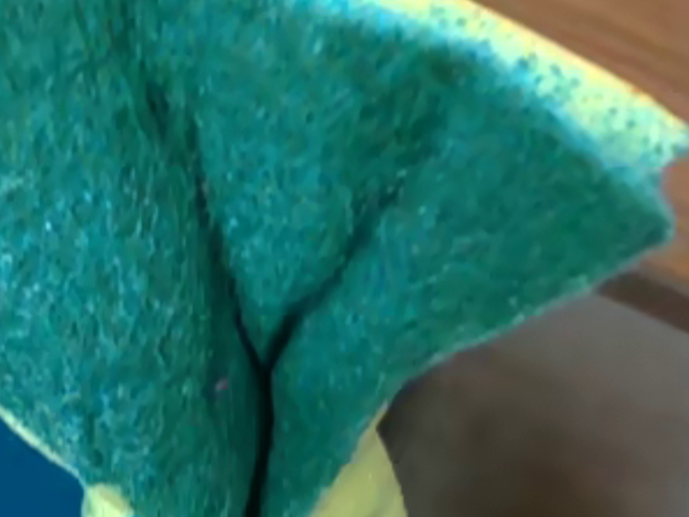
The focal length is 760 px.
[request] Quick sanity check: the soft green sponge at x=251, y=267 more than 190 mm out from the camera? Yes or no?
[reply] No
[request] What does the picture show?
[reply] A close-up of a creased green and pale yellow sponge, with a brown wood-like surface behind it.
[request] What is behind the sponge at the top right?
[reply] A brown wood-like surface
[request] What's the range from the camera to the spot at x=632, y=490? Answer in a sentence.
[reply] The distance from the camera to the spot at x=632, y=490 is 299 mm.
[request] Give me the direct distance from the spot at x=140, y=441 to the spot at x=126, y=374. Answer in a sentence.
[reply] The spot at x=140, y=441 and the spot at x=126, y=374 sit about 7 mm from each other.
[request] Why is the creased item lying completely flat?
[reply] It isn't lying flat; it is bent and folded, with deep creases.
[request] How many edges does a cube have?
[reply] A cube has twelve edges.
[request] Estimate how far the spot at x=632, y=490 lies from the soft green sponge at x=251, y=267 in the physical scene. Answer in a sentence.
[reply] The direct distance between the soft green sponge at x=251, y=267 and the spot at x=632, y=490 works out to 260 mm.
